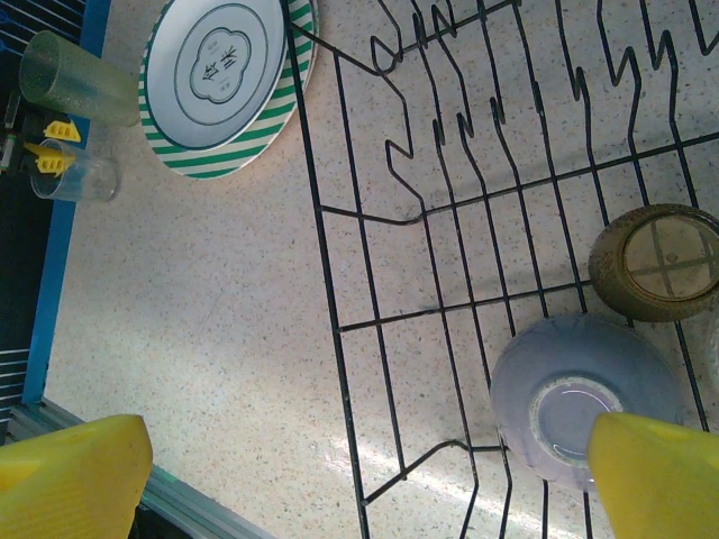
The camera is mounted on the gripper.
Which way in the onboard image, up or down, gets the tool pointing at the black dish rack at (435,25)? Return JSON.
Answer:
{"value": "up"}
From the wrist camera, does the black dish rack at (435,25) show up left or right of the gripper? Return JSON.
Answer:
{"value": "right"}
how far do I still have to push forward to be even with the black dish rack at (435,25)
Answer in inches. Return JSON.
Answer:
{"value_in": 12.9}
